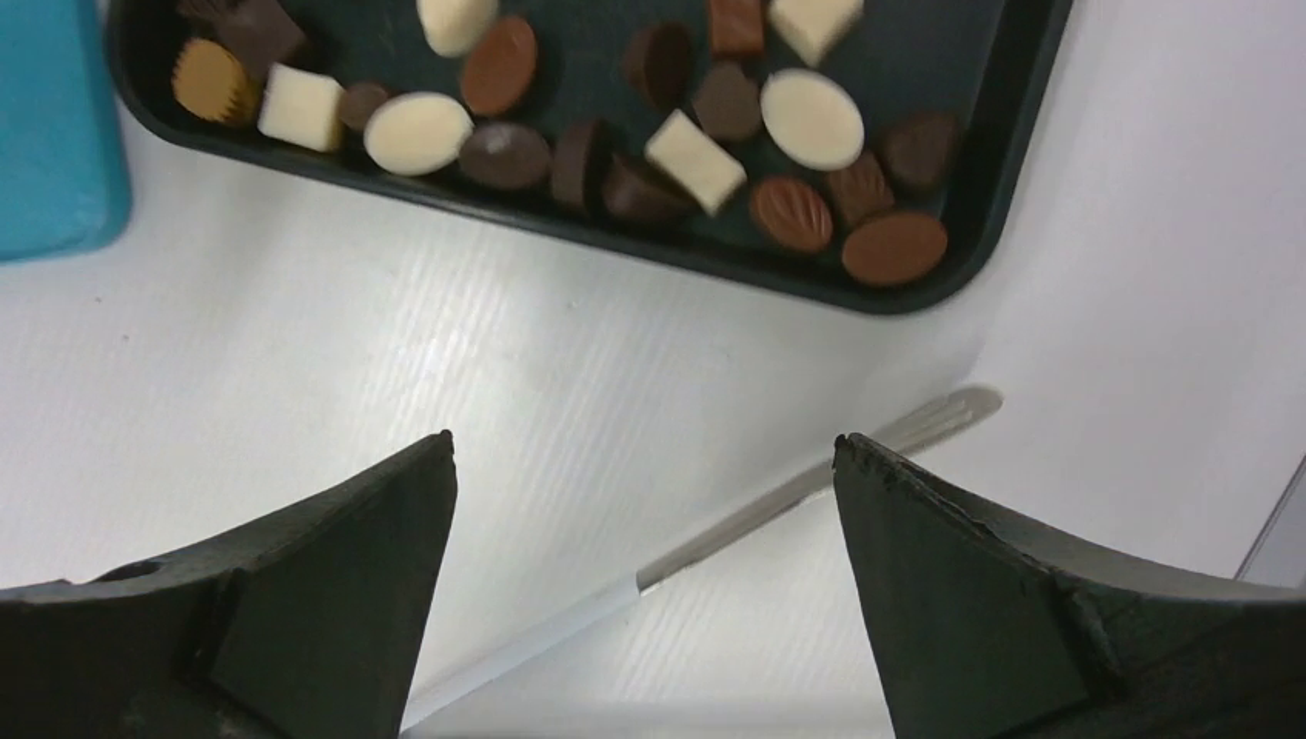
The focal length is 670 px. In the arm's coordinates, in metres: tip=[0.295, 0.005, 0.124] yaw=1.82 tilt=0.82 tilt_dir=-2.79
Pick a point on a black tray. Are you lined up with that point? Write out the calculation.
Black tray: pixel (954, 54)
Spot straight below the gripper: (676, 393)
Offset right in the picture ~ 0.101 m
Offset up in the picture ~ 0.126 m
Picture right, in the arm's axes = (cos(yaw), sin(yaw)) = (cos(1.82), sin(1.82)) = (-0.247, 0.969)
Picture up, in the arm's axes = (-sin(yaw), cos(yaw)) = (-0.969, -0.247)
Move = offset right * picture right + offset up * picture up = 0.101 * (-0.247, 0.969) + 0.126 * (-0.969, -0.247) = (-0.147, 0.067) m
Goal = tip + move = (0.295, 0.005) + (-0.147, 0.067) = (0.148, 0.072) m
Distance to move = sqrt((-0.147)**2 + 0.067**2) = 0.162 m
Lined up (within 0.02 m)? 0.162 >= 0.02, so no
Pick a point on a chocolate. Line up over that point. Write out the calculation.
Chocolate: pixel (501, 65)
Spot straight below the gripper: (676, 393)
Offset right in the picture ~ -0.065 m
Offset up in the picture ~ 0.123 m
Picture right, in the arm's axes = (cos(yaw), sin(yaw)) = (cos(1.82), sin(1.82)) = (-0.247, 0.969)
Picture up, in the arm's axes = (-sin(yaw), cos(yaw)) = (-0.969, -0.247)
Move = offset right * picture right + offset up * picture up = -0.065 * (-0.247, 0.969) + 0.123 * (-0.969, -0.247) = (-0.103, -0.093) m
Goal = tip + move = (0.295, 0.005) + (-0.103, -0.093) = (0.192, -0.088) m
Distance to move = sqrt((-0.103)**2 + (-0.093)**2) = 0.139 m
Already lined up (within 0.02 m)? 0.139 >= 0.02, so no
